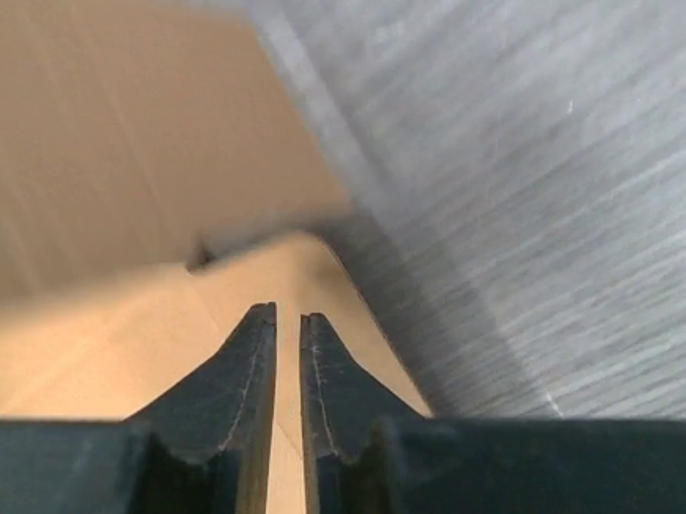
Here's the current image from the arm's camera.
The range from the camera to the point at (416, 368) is 187 mm.
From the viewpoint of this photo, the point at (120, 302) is 222 mm away.
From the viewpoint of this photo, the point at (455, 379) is 182 mm away.
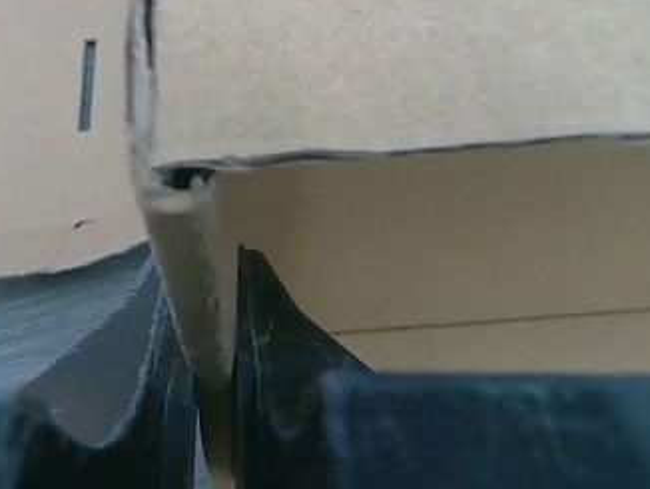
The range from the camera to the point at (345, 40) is 68 mm.
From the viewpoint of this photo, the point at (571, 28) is 71 mm away.
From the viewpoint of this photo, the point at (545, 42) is 70 mm away.
